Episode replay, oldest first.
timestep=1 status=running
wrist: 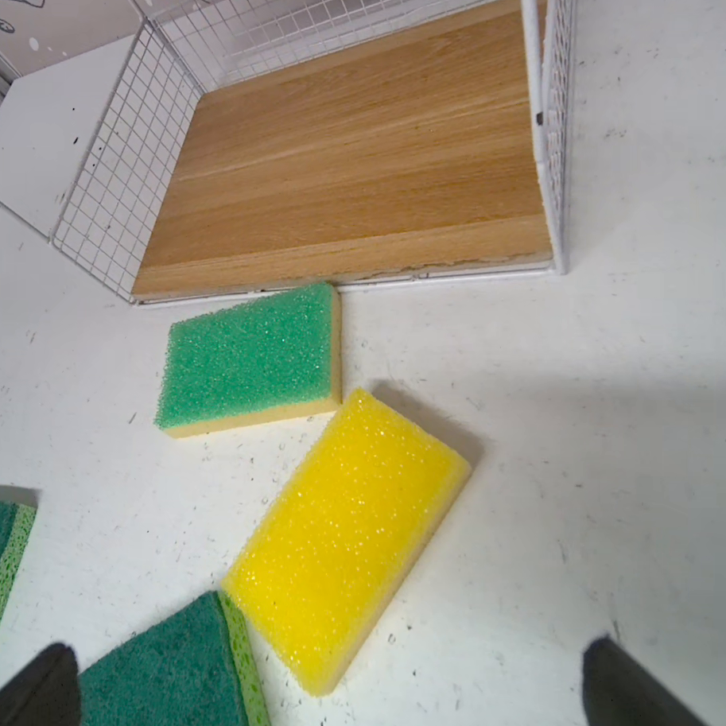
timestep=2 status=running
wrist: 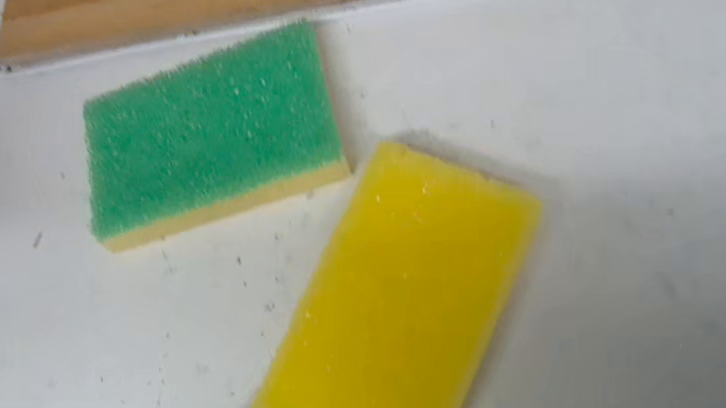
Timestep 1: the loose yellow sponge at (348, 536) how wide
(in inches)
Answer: 3 inches
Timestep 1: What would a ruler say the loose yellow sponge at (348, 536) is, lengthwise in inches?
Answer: About 4 inches.
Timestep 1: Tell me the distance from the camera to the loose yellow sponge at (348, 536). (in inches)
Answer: 10 inches or so.
